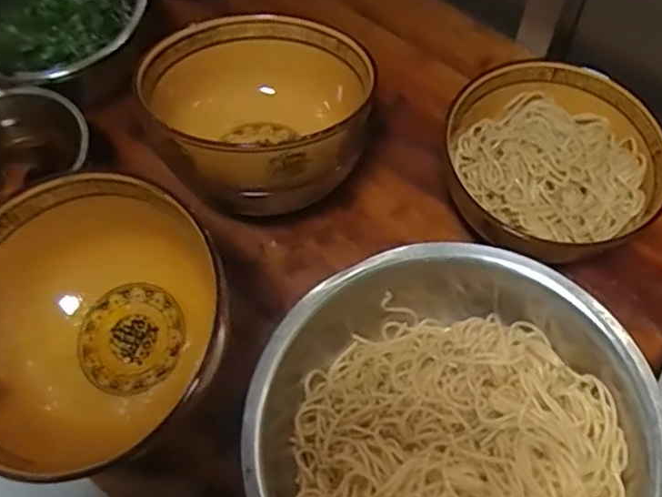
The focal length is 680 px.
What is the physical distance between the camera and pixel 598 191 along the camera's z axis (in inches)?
23.56

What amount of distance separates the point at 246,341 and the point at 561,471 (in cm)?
28.8

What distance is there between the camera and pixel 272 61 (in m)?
0.649

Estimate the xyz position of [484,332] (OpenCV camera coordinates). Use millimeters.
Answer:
(127, 70, 552)

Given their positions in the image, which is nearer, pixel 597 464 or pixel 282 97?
pixel 597 464

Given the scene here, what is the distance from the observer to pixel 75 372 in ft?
1.655

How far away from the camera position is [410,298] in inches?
24.92

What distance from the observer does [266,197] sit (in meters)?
0.571

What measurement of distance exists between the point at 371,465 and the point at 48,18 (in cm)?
56.4

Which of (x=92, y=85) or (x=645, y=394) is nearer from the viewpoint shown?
(x=645, y=394)

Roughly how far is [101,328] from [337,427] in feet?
0.649

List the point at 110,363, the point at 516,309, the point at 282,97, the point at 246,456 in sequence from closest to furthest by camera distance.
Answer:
the point at 246,456 → the point at 110,363 → the point at 516,309 → the point at 282,97

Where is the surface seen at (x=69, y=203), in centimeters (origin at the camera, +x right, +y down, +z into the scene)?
(-18.0, -3.0, 48.1)

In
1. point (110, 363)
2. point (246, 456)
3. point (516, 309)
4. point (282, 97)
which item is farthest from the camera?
point (282, 97)

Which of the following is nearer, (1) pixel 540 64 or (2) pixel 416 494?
(2) pixel 416 494

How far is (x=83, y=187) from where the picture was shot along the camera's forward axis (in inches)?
18.68

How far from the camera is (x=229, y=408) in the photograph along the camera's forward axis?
0.568 meters

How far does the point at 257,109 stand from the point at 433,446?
13.74 inches

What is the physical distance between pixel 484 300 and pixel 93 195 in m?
0.337

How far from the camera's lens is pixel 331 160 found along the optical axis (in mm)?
560

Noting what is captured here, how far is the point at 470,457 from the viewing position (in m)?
0.496

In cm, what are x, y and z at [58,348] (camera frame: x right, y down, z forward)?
(-20.2, 7.4, 50.9)

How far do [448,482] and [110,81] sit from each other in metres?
0.493
